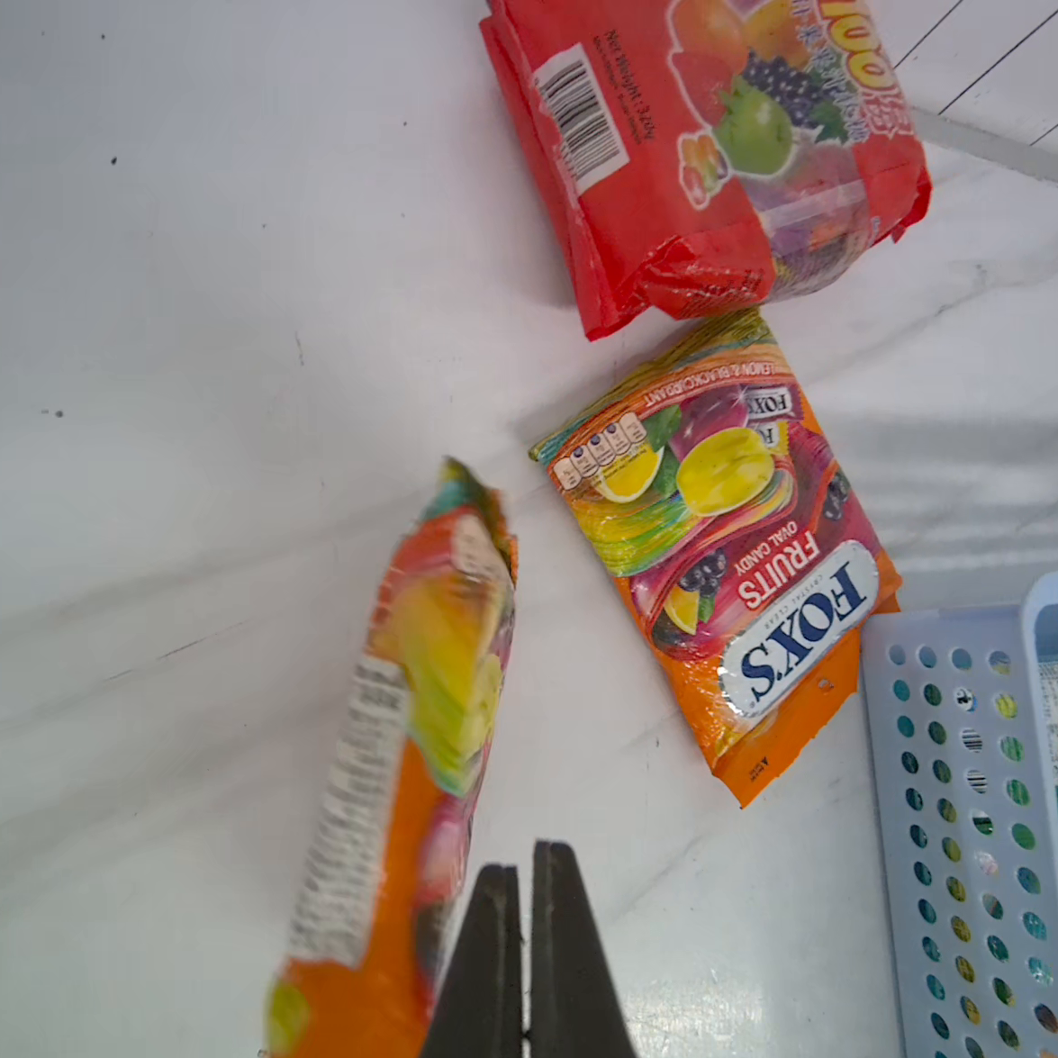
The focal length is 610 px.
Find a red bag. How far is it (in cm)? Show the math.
Location: (724, 151)
Opposite edges: (534, 173), (898, 88)
Apparent size = √((898 − 534)² + (173 − 88)²) = 374 px
Physical size ≈ 14.7 cm
Depth = focal length × physical size ÷ apparent size = 610 × 14.7 ÷ 374 = 24.0 cm
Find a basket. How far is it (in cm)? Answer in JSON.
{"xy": [981, 920], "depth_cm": 23.8}
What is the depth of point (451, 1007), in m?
0.070
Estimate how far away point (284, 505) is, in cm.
22.7
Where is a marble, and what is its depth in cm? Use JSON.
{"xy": [238, 302], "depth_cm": 23.0}
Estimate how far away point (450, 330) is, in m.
0.251
